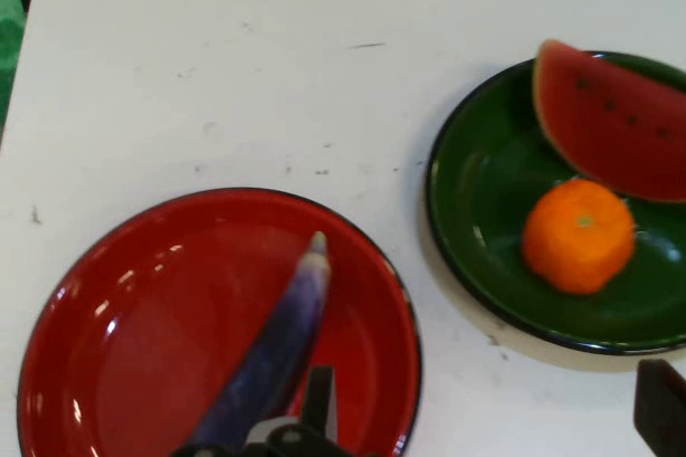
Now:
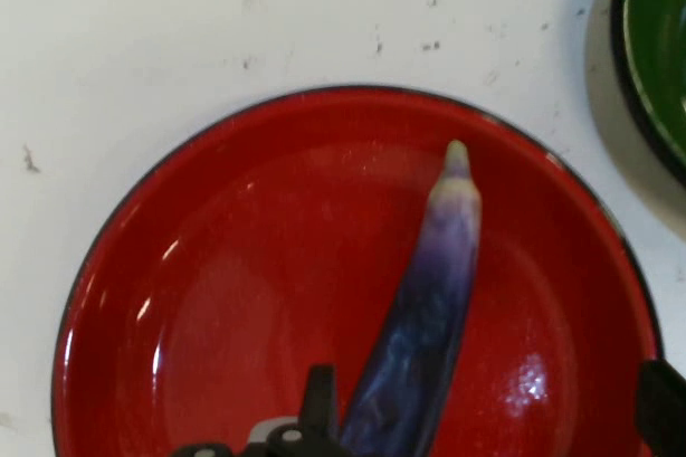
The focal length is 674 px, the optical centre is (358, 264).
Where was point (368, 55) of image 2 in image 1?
[280, 173]
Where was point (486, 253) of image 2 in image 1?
[333, 308]
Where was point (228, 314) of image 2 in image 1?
[152, 332]
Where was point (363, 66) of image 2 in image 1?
[275, 180]
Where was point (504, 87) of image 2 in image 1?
[364, 204]
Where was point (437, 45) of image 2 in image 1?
[326, 172]
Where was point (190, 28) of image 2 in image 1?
[163, 141]
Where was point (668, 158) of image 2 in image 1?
[445, 257]
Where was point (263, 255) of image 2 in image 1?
[183, 295]
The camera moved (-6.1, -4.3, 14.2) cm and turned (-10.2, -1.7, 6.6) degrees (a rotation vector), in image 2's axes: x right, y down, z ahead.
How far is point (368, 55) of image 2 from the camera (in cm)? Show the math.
In image 1: (280, 173)
Lens distortion: small
Without the rotation = (280, 173) rotated by (10.2, 1.7, -6.6) degrees = (280, 56)
Disparity in x = 280 − 368 = -88 px
Pixels from centre = 280 − 358 = -78 px
Depth = (focal length × move right − pixels from centre × move ahead) / disparity = (674 × (-6.1) − (-78) × 14.2) / (-88) = (-4111.4 − (-1107.6)) / (-88) = -3003.8 / (-88) = 34.1 cm
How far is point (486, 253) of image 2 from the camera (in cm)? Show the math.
In image 1: (333, 308)
Lens distortion: small
Without the rotation = (333, 308) rotated by (10.2, 1.7, -6.6) degrees = (351, 189)
Disparity in x = 351 − 486 = -135 px
Pixels from centre = 351 − 358 = -7 px
Depth = (focal length × move right − pixels from centre × move ahead) / disparity = (674 × (-6.1) − (-7) × 14.2) / (-135) = (-4111.4 − (-99.4)) / (-135) = -4012 / (-135) = 29.7 cm
